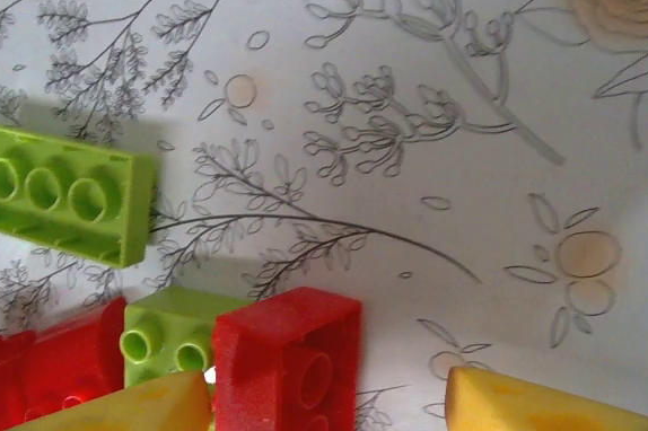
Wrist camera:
wrist-cam gripper alignment to the oblong red plastic brick at pixel (x=287, y=386) (inches; positive means left and up): (0.3, 0.1)
